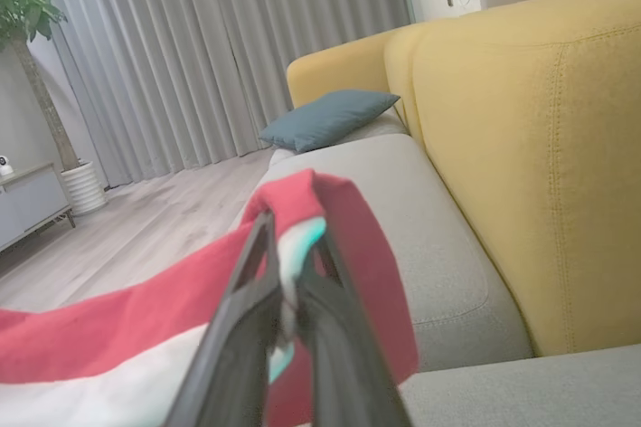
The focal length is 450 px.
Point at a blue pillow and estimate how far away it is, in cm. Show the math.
Pixel: (347, 108)
Opposite edges: (275, 145), (381, 93)
Apparent size = sqrt((381 - 275)^2 + (145 - 93)^2) = 118 px
True size ≈ 47.0 cm
Distance = focal length * true size / apparent size = 450 * 47.0 / 118 = 179.2 cm
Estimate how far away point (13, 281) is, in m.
2.368
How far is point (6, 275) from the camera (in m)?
2.502
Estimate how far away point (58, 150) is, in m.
3.539
